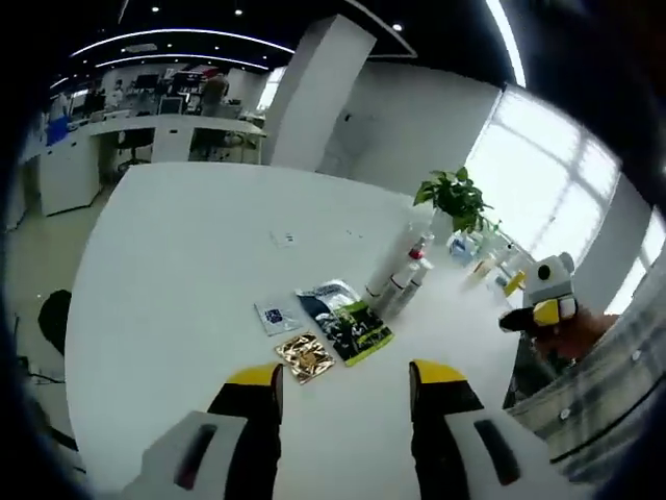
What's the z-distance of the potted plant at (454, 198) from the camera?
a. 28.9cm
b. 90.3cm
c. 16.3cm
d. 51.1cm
b. 90.3cm

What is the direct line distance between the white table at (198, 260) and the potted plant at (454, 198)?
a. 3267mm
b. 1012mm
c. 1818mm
b. 1012mm

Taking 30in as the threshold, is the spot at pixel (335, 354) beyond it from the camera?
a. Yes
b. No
b. No

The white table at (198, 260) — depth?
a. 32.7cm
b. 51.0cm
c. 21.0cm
a. 32.7cm

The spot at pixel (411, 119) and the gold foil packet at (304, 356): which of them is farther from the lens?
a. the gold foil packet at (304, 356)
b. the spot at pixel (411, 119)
b. the spot at pixel (411, 119)

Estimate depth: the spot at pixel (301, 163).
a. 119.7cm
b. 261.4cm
b. 261.4cm

